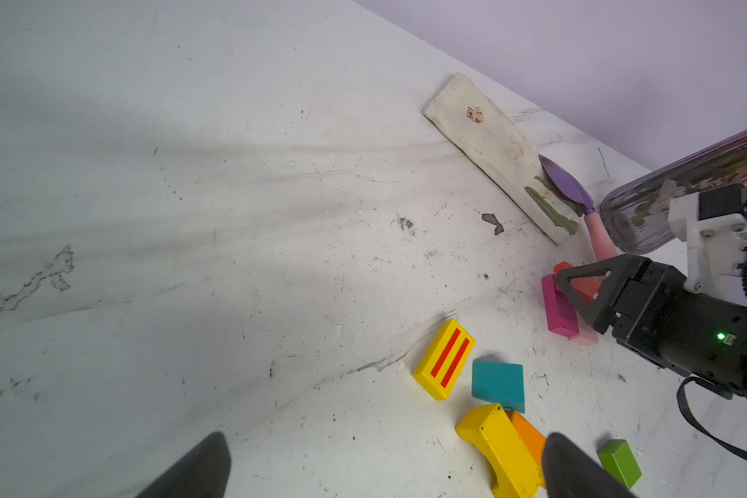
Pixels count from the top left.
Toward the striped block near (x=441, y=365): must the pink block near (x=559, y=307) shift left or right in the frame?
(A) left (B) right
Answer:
A
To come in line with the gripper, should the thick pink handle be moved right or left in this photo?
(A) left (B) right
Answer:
A
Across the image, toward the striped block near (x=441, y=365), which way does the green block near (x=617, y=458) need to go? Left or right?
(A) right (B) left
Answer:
B
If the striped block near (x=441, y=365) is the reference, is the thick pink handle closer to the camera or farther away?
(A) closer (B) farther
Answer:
B
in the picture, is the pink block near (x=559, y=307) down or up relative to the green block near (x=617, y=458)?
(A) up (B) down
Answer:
A
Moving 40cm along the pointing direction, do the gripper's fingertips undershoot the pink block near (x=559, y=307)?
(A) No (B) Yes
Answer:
A
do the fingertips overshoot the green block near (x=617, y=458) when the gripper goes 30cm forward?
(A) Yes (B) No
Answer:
A
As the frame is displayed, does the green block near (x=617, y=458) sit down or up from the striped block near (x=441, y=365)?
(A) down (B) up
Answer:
A
